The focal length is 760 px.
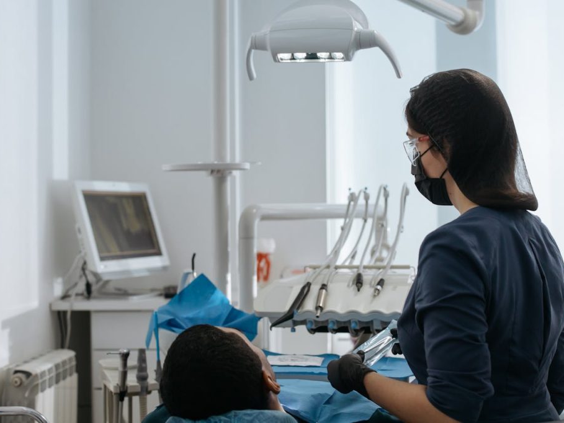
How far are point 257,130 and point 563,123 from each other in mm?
1521

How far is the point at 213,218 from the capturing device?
2286 millimetres

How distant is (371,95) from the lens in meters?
3.84

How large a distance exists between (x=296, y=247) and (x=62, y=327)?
1.15 metres

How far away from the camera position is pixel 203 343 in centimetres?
123

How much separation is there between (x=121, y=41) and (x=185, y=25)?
33 centimetres

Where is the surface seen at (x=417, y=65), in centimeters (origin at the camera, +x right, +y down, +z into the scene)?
(68, -73, 378)

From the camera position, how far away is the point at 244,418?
3.89ft

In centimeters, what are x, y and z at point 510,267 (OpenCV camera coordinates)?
(34, 8, 112)

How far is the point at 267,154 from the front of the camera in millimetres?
3769

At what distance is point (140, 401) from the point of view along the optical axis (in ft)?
6.84

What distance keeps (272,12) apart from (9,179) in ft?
5.24

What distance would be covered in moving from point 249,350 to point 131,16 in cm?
281

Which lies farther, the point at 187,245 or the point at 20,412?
the point at 187,245

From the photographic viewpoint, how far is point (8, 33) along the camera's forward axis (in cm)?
285

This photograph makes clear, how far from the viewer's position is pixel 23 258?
296cm

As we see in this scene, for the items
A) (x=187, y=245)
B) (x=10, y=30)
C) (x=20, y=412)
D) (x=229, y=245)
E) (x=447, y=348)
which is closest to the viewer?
(x=447, y=348)

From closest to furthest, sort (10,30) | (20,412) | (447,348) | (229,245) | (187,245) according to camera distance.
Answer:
1. (447,348)
2. (20,412)
3. (229,245)
4. (10,30)
5. (187,245)

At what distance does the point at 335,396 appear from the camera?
1.50 meters

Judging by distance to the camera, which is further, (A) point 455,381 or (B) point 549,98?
(B) point 549,98

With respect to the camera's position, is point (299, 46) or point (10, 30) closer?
point (299, 46)

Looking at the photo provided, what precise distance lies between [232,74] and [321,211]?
51cm

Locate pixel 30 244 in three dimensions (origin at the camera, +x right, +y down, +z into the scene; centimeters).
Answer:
(-100, 13, 303)
